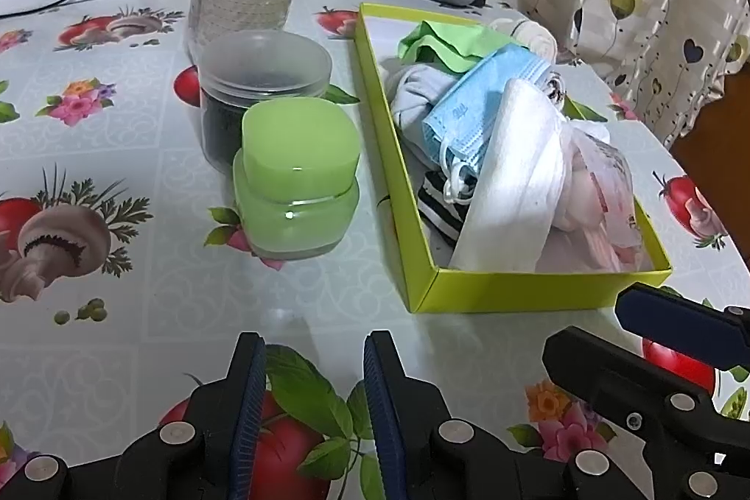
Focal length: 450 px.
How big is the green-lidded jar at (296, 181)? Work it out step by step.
Actual size ≈ 7.2 cm
Opposite edges: (296, 97), (296, 258)
Size in the image = 258 - 97 = 161 px
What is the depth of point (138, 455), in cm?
7.0
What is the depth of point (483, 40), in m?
0.27
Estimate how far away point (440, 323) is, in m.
0.20
